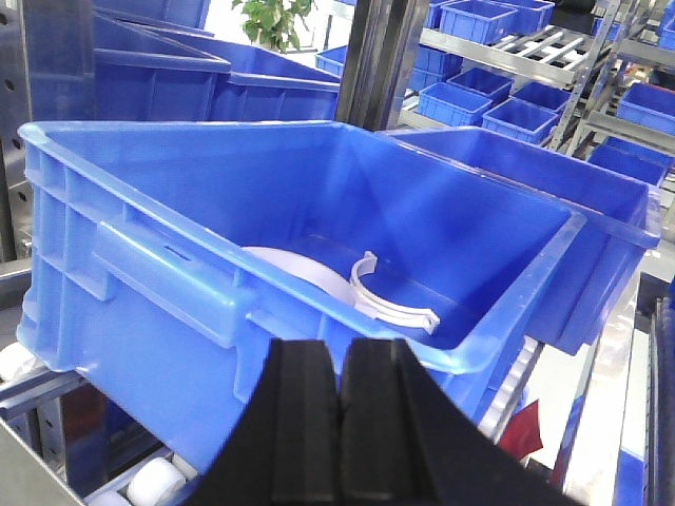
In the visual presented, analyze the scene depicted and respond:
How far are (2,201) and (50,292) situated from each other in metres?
0.173

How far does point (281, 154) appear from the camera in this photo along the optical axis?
0.578 metres

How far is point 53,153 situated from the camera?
1.024ft

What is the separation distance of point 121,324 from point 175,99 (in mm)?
476

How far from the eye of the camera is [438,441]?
0.072m

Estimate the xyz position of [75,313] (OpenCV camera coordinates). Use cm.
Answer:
(-17.4, 5.0, 34.8)

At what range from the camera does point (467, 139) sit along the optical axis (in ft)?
3.208

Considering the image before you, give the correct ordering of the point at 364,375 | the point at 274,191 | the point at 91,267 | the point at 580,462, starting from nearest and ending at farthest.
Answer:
the point at 364,375 < the point at 91,267 < the point at 580,462 < the point at 274,191

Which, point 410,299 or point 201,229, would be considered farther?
point 410,299

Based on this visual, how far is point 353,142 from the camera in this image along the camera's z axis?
2.184 feet

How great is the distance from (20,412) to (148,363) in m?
0.117

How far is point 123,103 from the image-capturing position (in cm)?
65.7

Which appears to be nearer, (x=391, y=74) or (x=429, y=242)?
(x=429, y=242)

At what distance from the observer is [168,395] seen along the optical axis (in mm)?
318

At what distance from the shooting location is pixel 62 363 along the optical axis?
1.178ft

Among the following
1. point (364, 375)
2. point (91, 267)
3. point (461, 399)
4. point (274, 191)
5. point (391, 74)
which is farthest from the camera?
point (391, 74)

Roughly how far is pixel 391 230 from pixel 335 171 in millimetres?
107

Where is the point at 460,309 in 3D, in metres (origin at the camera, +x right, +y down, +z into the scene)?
(0.144, 0.085, 0.622)

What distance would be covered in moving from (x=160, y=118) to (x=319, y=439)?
70.9cm

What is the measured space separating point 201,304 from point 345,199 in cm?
44.5

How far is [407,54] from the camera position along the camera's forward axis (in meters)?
0.928

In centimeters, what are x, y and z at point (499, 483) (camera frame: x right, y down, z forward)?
(1.9, 2.9, 6.4)

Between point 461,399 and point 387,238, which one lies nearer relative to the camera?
point 461,399
